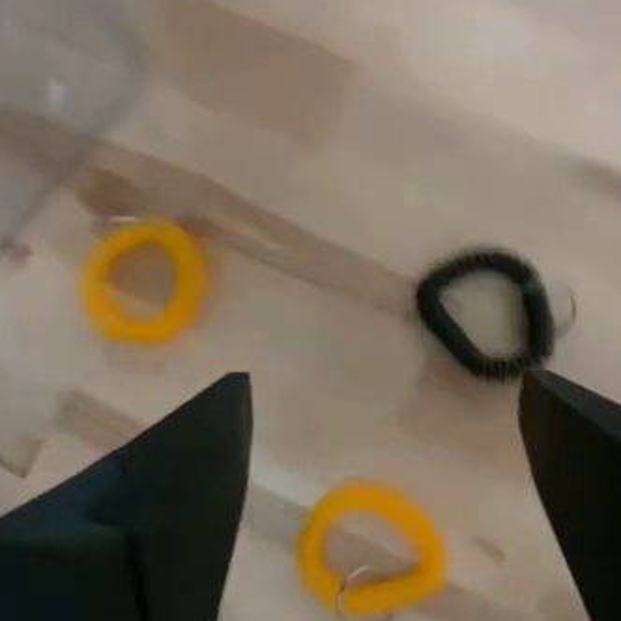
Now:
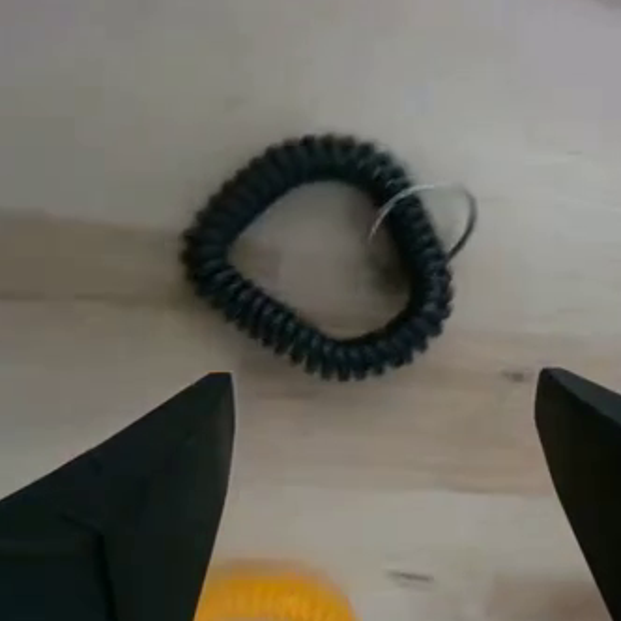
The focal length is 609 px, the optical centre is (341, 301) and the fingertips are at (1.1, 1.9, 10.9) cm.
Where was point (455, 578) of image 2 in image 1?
[522, 566]
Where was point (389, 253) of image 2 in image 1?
[523, 320]
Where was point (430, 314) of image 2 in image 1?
[538, 357]
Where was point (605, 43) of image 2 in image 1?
out of view
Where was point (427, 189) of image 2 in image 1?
[550, 289]
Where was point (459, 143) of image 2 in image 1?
[572, 273]
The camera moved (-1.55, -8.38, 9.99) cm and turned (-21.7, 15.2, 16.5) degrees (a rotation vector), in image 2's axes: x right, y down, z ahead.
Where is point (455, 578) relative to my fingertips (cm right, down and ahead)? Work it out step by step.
In image 1: (522, 566)
Lens distortion: small
With the camera's turn undone = (522, 566) rotated by (21.7, -15.2, -16.5) degrees = (377, 284)
Disparity in y = 284 - 578 = -294 px
Pixels from centre = 284 - 301 = -17 px
Depth = (focal length · move down - pixels from centre · move ahead) / disparity = (609 · (-8.38) - (-17) · 9.99) / (-294) = (-5103.42 - (-169.83)) / (-294) = -4933.59 / (-294) = 16.8 cm
Right of the camera = (x - centre x) · depth / focal length = (455 - 341) · 16.8 / 609 = 3.1 cm
Down from the camera = (y - centre y) · depth / focal length = (578 - 301) · 16.8 / 609 = 7.6 cm
From the fingertips = (right, down, depth) - fingertips = (3.1, 7.6, 16.8) - (1.1, 1.9, 10.9) = (2.0, 5.7, 5.9) cm
Would closing now pinch that exact spot? no
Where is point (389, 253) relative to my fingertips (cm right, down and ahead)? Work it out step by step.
In image 1: (523, 320)
Lens distortion: small
With the camera's turn undone = (523, 320) rotated by (21.7, -15.2, -16.5) degrees = (327, 54)
Disparity in y = 54 - 253 = -199 px
Pixels from centre = 54 - 301 = -247 px
Depth = (focal length · move down - pixels from centre · move ahead) / disparity = (609 · (-8.38) - (-247) · 9.99) / (-199) = (-5103.42 - (-2467.53)) / (-199) = -2635.89 / (-199) = 13.2 cm
Right of the camera = (x - centre x) · depth / focal length = (389 - 341) · 13.2 / 609 = 1.0 cm
Down from the camera = (y - centre y) · depth / focal length = (253 - 301) · 13.2 / 609 = -1.0 cm
From the fingertips = (right, down, depth) - fingertips = (1.0, -1.0, 13.2) - (1.1, 1.9, 10.9) = (-0.1, -2.9, 2.3) cm
Would closing now pinch that exact spot? no
